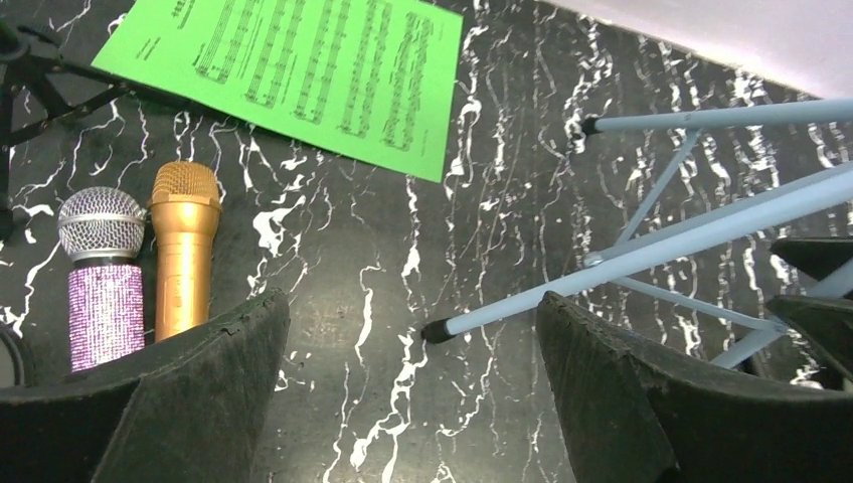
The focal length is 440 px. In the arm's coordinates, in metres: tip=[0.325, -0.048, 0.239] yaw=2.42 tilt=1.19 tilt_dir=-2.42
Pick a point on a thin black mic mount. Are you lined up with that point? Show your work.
Thin black mic mount: pixel (30, 42)
Going straight down, the gripper lands at: (329, 343)
Offset right in the picture ≈ -0.204 m
Offset up in the picture ≈ 0.170 m
Picture right, in the arm's axes = (cos(yaw), sin(yaw)) = (cos(2.42), sin(2.42)) = (-0.751, 0.661)
Picture up, in the arm's axes = (-sin(yaw), cos(yaw)) = (-0.661, -0.751)
Move = offset right · picture right + offset up · picture up = -0.204 · (-0.751, 0.661) + 0.170 · (-0.661, -0.751) = (0.041, -0.263) m
New position = tip + move = (0.325, -0.048) + (0.041, -0.263) = (0.366, -0.311) m
Length of the move = √(0.041² + (-0.263)²) = 0.266 m
Lined up (within 0.02 m)? 0.266 ≥ 0.02, so no
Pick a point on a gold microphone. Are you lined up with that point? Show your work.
Gold microphone: pixel (185, 205)
Going straight down, the gripper lands at: (329, 343)
Offset right in the picture ≈ -0.112 m
Offset up in the picture ≈ 0.088 m
Picture right, in the arm's axes = (cos(yaw), sin(yaw)) = (cos(2.42), sin(2.42)) = (-0.751, 0.661)
Picture up, in the arm's axes = (-sin(yaw), cos(yaw)) = (-0.661, -0.751)
Move = offset right · picture right + offset up · picture up = -0.112 · (-0.751, 0.661) + 0.088 · (-0.661, -0.751) = (0.026, -0.140) m
New position = tip + move = (0.325, -0.048) + (0.026, -0.140) = (0.351, -0.188) m
Length of the move = √(0.026² + (-0.140)²) = 0.142 m
Lined up (within 0.02 m)? 0.142 ≥ 0.02, so no
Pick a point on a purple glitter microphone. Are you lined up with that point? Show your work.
Purple glitter microphone: pixel (102, 215)
Going straight down, the gripper lands at: (329, 343)
Offset right in the picture ≈ -0.160 m
Offset up in the picture ≈ 0.075 m
Picture right, in the arm's axes = (cos(yaw), sin(yaw)) = (cos(2.42), sin(2.42)) = (-0.751, 0.661)
Picture up, in the arm's axes = (-sin(yaw), cos(yaw)) = (-0.661, -0.751)
Move = offset right · picture right + offset up · picture up = -0.160 · (-0.751, 0.661) + 0.075 · (-0.661, -0.751) = (0.071, -0.162) m
New position = tip + move = (0.325, -0.048) + (0.071, -0.162) = (0.396, -0.210) m
Length of the move = √(0.071² + (-0.162)²) = 0.177 m
Lined up (within 0.02 m)? 0.177 ≥ 0.02, so no
